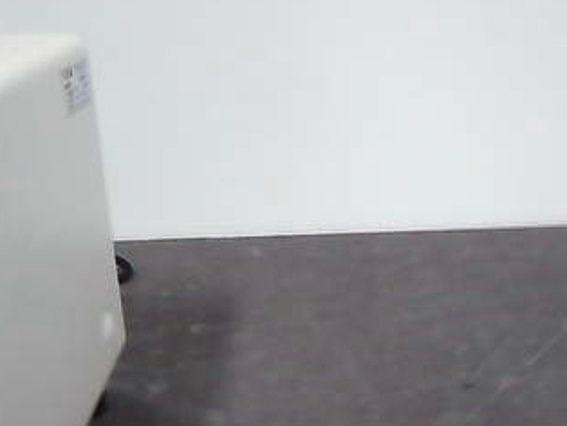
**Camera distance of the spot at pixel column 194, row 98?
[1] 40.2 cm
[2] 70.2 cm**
2

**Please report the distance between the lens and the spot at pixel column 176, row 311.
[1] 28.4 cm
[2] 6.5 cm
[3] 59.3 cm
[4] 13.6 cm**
3

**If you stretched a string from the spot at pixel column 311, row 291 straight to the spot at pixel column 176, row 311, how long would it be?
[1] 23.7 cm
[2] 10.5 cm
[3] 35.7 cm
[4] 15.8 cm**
2

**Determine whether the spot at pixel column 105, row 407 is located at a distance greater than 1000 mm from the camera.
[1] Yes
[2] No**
2

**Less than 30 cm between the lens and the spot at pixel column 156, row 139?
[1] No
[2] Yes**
1

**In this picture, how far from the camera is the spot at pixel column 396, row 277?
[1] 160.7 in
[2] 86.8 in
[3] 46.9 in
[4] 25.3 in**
4

